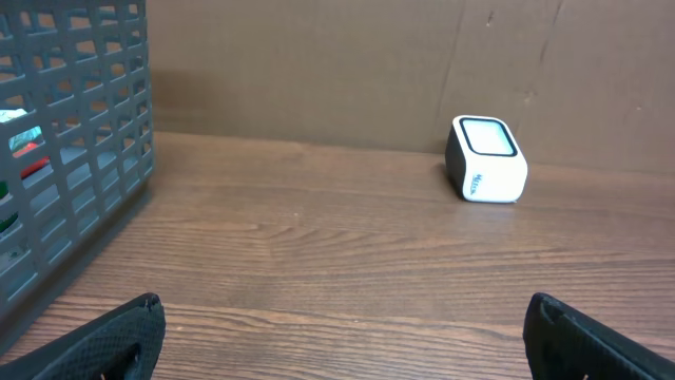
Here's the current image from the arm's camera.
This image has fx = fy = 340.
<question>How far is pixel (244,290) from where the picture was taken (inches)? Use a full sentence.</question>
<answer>The z-distance from the camera to pixel (244,290) is 12.4 in.</answer>
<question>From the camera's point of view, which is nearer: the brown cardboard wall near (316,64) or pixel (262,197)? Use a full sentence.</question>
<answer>Comparing the brown cardboard wall near (316,64) with pixel (262,197), the nearer to the camera is pixel (262,197).</answer>
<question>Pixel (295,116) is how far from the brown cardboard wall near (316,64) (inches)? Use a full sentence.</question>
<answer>A straight line from the brown cardboard wall near (316,64) to pixel (295,116) would be 3.8 in long.</answer>
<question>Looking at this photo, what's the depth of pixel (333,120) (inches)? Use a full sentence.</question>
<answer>Pixel (333,120) sits 24.1 in from the camera.</answer>
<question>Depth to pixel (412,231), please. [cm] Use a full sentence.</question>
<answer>Pixel (412,231) has a depth from the camera of 41.5 cm.</answer>
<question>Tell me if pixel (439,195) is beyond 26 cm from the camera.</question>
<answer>Yes.</answer>
